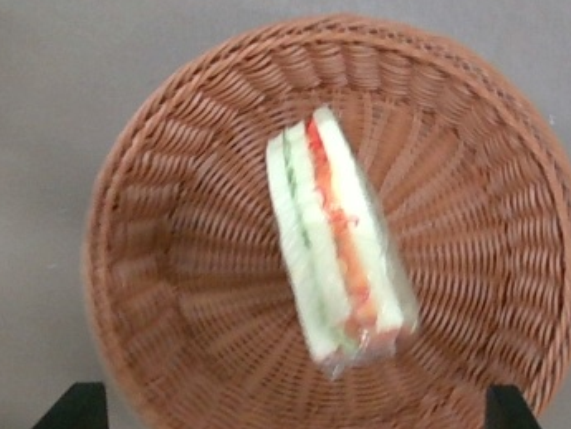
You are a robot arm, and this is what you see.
Q1. The gripper must shift which way to line up with the basket near (189, 279), left or right?
A1. Left

Q2. How much lateral travel brings the tool tip in line with the sandwich near (336, 241)? A rough figure will do.
A2. Right 7 millimeters

Q3. depth of the sandwich near (336, 241)
A rough figure will do.
A3. 318 millimeters

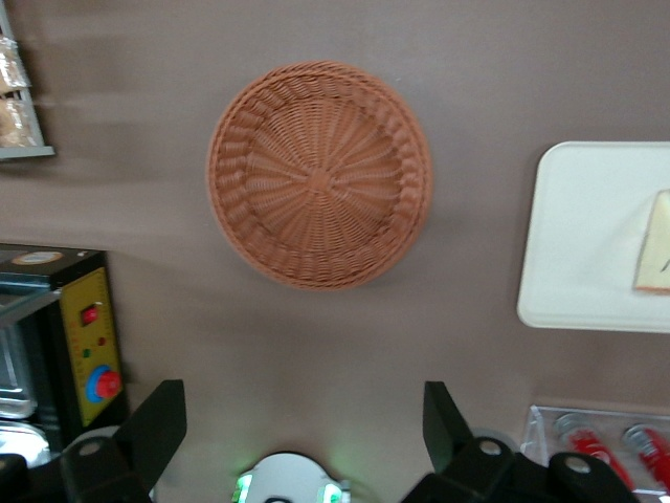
Q4. depth of the basket near (319, 174)
A rough figure will do.
A4. 561 millimeters

